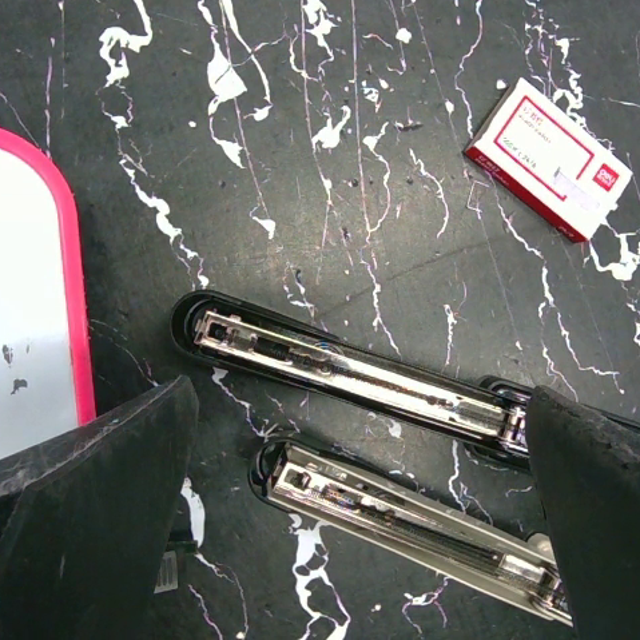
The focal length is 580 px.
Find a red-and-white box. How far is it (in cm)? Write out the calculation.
Position in the image: (531, 146)
Edges: (491, 115), (611, 209)
Size in the image = √((611 − 491)² + (209 − 115)²) = 152 px
True size ≈ 6.9 cm
Distance = focal length × true size ÷ size in the image = 580 × 6.9 ÷ 152 = 26.3 cm
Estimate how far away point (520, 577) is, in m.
0.248
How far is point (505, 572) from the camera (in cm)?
24.7
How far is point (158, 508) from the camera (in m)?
0.125
